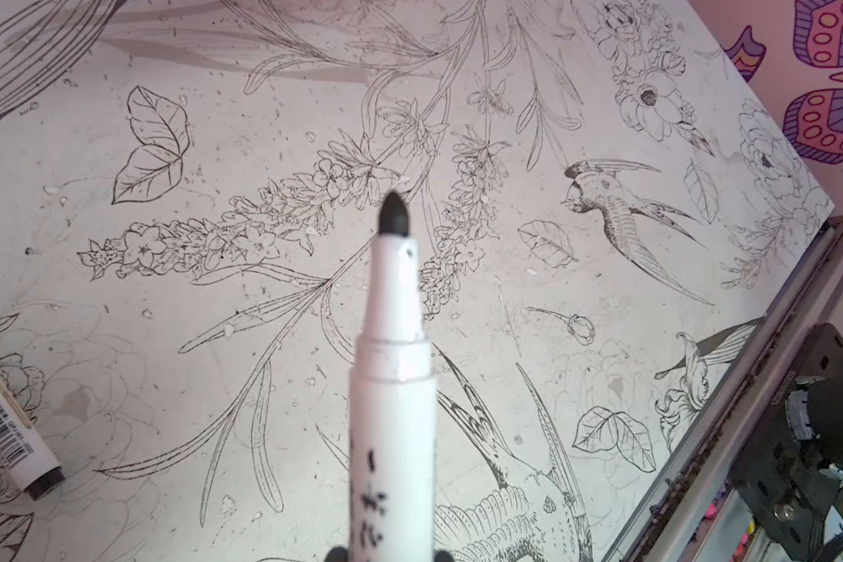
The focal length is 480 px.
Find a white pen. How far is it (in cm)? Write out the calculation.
Position in the image: (392, 404)
Opposite edges: (350, 467), (434, 467)
Span in the image = 434 − 350 = 84 px
Real span ≈ 1.2 cm
Distance from the camera = focal length × real span ÷ span in the image = 480 × 1.2 ÷ 84 = 6.9 cm
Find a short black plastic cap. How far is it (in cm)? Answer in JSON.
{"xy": [49, 482], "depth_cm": 18.4}
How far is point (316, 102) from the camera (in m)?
0.296
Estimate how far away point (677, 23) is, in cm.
49.9
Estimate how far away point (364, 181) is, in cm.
29.3
